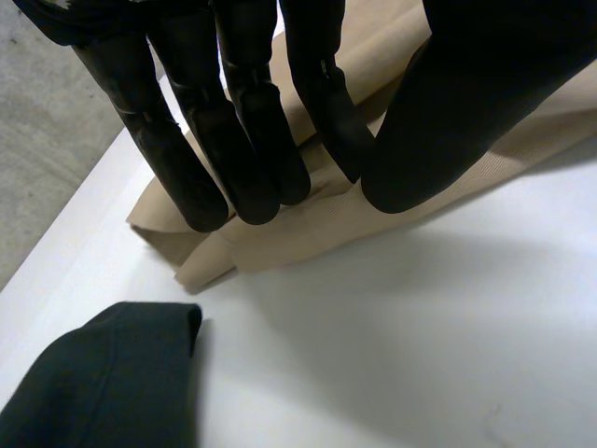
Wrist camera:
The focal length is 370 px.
Let me know the depth of the spot at pixel (121, 148).
[a] 226 millimetres
[b] 478 millimetres
[c] 1013 millimetres
[d] 2145 millimetres
Answer:
b
The spot at pixel (527, 352) is how far from the camera?
[a] 207 millimetres
[b] 95 millimetres
[c] 453 millimetres
Answer:
b
Is the spot at pixel (263, 355) or the spot at pixel (534, 394) the nearer one?
[a] the spot at pixel (534, 394)
[b] the spot at pixel (263, 355)
Answer:
a
